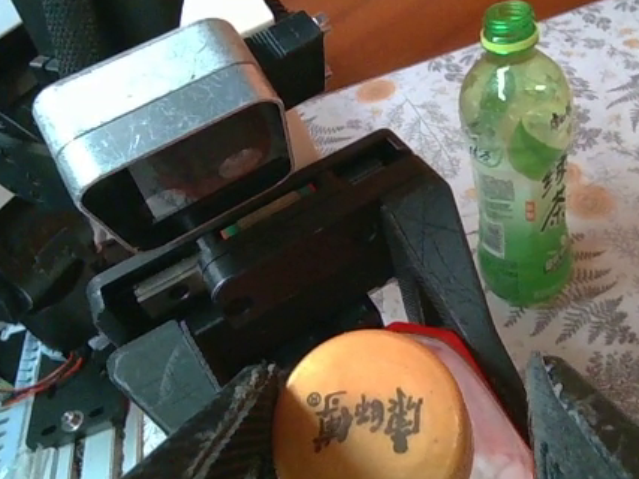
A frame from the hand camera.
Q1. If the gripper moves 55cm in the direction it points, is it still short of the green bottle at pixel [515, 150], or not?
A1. no

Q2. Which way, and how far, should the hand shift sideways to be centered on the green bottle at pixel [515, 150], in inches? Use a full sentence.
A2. To line the gripper up with the green bottle at pixel [515, 150], it needs to move 2.6in right.

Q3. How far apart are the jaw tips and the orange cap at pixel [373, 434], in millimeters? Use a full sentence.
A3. Right now, the orange cap at pixel [373, 434] is 16mm from the gripper tips.

